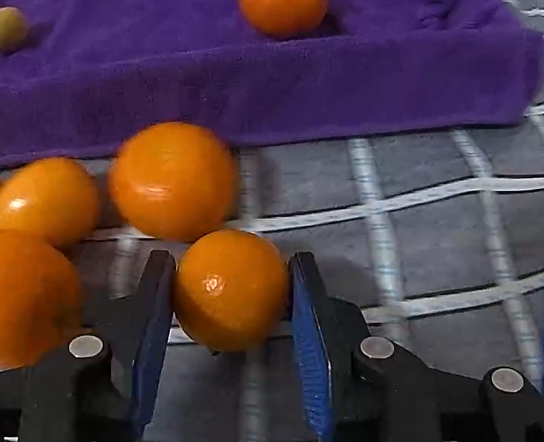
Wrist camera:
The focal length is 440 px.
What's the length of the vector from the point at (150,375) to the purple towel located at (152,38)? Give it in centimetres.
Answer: About 17.4 centimetres
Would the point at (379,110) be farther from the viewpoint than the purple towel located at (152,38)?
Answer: No
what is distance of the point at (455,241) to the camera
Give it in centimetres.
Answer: About 13.5 centimetres
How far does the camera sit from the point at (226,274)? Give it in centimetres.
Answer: About 10.3 centimetres
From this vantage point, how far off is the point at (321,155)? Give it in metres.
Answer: About 0.161 metres
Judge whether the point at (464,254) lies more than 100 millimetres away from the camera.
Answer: Yes
